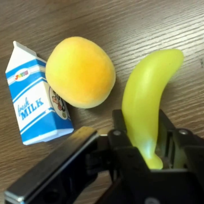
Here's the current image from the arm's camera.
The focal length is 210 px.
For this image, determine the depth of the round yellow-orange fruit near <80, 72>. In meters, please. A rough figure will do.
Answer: ~0.17 meters
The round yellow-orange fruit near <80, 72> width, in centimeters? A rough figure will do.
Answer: ~6 centimeters
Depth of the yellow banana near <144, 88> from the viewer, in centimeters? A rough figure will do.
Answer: ~16 centimeters
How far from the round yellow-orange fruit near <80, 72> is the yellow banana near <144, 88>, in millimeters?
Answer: ~55 millimeters
